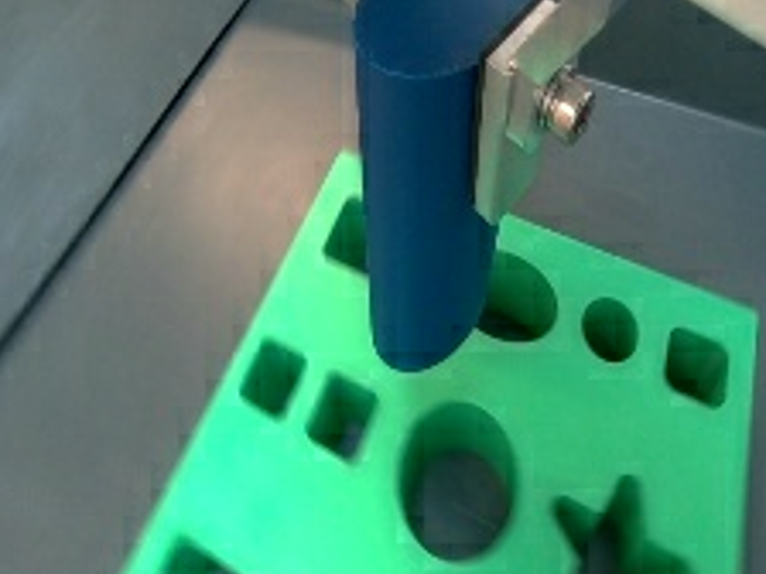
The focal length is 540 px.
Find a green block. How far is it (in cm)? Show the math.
Pixel: (606, 401)
Edges: (205, 416), (748, 449)
Size in the image = sqrt((748 - 205)^2 + (449 - 416)^2) = 544 px
Actual size: about 24.4 cm
Depth = focal length * actual size / size in the image = 540 * 24.4 / 544 = 24.2 cm
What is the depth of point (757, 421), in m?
0.282
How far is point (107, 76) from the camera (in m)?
0.397
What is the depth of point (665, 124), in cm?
37.7
